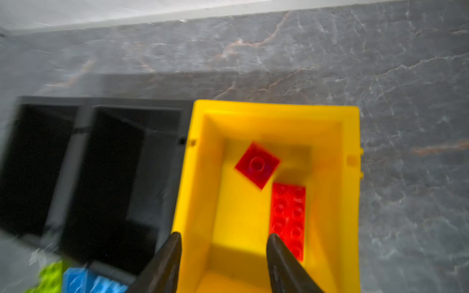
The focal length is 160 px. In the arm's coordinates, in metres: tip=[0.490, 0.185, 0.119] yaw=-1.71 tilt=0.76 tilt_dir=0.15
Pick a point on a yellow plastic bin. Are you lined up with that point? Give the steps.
Yellow plastic bin: at (197, 177)
Spot straight below the gripper: (244, 217)
Offset right in the image ≈ -0.026 m
Offset up in the image ≈ 0.036 m
Image right, in the arm's axes = (cos(yaw), sin(yaw)) = (cos(-1.71), sin(-1.71)) = (-0.139, -0.990)
Image up, in the arm's axes = (-sin(yaw), cos(yaw)) = (0.990, -0.139)
Move = offset right × image right + offset up × image up = -0.026 × (-0.139, -0.990) + 0.036 × (0.990, -0.139) = (0.039, 0.021) m
Target = tip + move = (0.490, 0.185) + (0.039, 0.021) = (0.529, 0.206) m
Distance to move = √(0.039² + 0.021²) = 0.044 m
Lined up (within 0.02 m)? 0.044 ≥ 0.02, so no
